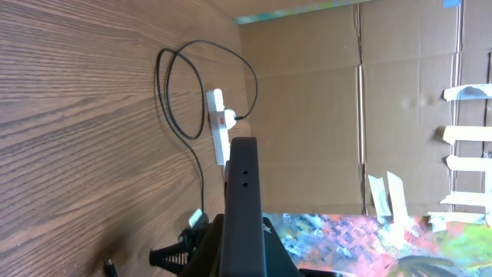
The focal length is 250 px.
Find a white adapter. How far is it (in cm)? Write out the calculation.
Position in the image: (223, 116)
Edges: (211, 128), (233, 125)
Size in pixels = √((233 - 211)² + (128 - 125)²) = 22 px
Real size ≈ 5.9 cm
Distance from the camera = focal length × real size / size in pixels = 250 × 5.9 / 22 = 67.0 cm
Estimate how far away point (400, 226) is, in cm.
98.2
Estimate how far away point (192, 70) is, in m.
0.590
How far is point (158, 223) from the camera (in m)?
0.430
